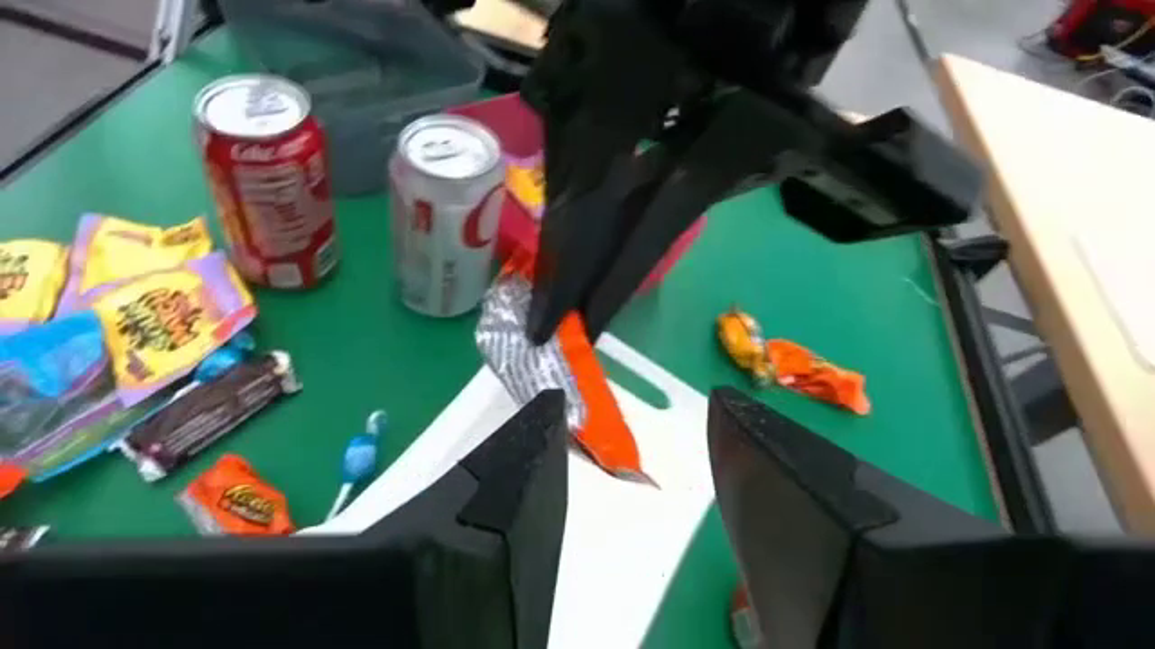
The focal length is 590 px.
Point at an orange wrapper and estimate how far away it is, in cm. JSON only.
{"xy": [807, 372], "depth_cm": 42.9}
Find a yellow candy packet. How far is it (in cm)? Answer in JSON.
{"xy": [33, 260], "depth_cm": 34.2}
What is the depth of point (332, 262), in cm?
39.6
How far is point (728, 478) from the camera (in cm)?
9.4
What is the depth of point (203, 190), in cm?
42.8
